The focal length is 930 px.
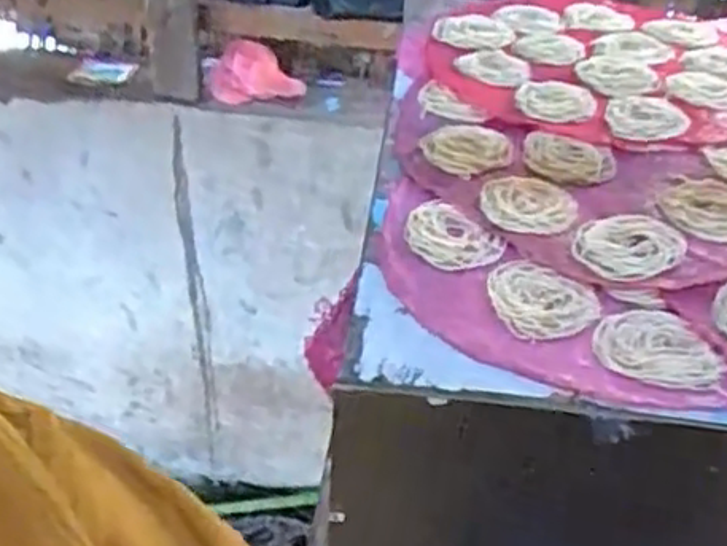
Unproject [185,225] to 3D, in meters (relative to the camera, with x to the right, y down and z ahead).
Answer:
(-0.254, -0.068, 1.335)

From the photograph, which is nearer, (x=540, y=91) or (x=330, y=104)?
(x=540, y=91)

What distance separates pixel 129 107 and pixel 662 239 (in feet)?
2.69

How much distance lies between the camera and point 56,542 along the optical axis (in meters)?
0.23

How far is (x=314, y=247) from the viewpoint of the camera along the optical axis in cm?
136.0

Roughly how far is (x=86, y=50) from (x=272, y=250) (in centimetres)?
38.5

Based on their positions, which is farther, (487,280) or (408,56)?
(408,56)

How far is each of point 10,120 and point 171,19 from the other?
29.4cm

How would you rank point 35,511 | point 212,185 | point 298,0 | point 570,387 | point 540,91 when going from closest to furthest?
point 35,511, point 570,387, point 540,91, point 298,0, point 212,185

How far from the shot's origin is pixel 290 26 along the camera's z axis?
1.22m

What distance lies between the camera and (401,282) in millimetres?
620

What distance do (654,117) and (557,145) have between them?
0.10 m

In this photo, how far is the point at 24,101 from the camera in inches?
49.45

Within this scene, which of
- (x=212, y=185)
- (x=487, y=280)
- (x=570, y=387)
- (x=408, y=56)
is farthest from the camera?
(x=212, y=185)

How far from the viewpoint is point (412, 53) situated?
2.964 ft

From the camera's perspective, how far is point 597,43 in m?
0.91

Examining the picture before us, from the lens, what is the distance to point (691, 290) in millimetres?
615

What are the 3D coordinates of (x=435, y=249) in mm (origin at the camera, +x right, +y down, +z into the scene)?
(50, -17, 649)

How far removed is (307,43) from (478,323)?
0.76m

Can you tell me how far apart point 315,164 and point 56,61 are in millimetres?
386

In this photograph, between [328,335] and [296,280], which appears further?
[296,280]

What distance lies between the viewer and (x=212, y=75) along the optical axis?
4.127ft

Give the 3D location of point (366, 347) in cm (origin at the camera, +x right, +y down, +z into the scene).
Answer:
(0.2, 4.6, 57.4)
